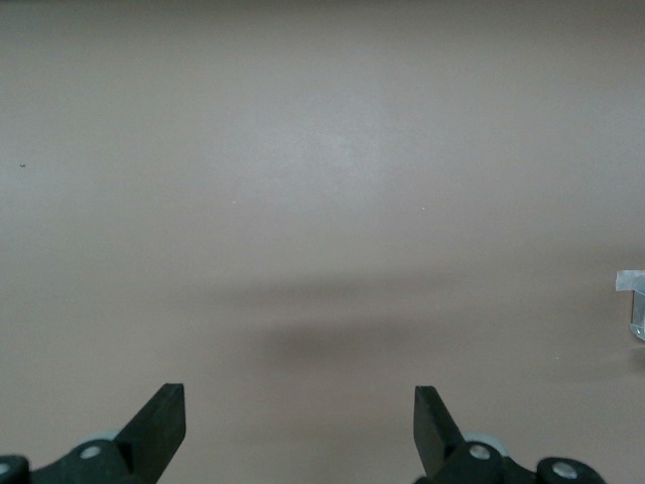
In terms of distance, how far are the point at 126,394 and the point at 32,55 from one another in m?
0.514

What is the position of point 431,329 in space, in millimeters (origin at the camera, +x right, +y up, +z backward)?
(159, -124, -586)

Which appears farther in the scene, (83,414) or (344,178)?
(83,414)

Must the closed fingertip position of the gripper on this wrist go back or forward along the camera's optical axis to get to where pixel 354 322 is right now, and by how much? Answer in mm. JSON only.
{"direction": "forward", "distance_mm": 421}

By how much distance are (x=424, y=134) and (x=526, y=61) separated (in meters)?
0.176

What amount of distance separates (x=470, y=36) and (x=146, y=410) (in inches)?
23.81

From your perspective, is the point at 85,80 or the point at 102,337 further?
the point at 102,337

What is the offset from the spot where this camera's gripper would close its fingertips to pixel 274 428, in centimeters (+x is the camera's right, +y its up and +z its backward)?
(-6.9, -21.9, -43.8)

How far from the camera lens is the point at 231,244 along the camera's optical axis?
1.890 ft

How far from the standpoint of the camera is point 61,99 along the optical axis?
55.8cm

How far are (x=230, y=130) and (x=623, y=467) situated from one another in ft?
2.582

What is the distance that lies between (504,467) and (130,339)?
60.5 cm

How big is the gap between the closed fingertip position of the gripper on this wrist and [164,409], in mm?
55

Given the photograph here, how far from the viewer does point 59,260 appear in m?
0.580

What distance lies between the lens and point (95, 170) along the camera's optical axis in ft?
1.861

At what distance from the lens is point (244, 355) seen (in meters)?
0.592

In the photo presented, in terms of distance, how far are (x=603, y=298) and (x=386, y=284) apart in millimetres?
327

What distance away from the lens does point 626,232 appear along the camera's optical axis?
0.570 meters

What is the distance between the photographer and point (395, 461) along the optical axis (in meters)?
0.605

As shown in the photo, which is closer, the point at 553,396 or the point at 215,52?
the point at 215,52

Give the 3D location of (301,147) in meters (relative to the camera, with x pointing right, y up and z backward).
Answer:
(-0.034, 0.142, -0.562)

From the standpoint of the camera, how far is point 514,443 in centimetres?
60.1

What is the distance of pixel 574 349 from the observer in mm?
588

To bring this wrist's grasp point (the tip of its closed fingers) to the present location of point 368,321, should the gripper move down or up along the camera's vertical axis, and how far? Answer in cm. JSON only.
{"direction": "down", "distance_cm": 5.0}

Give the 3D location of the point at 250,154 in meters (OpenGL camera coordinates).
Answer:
(-0.109, 0.132, -0.563)
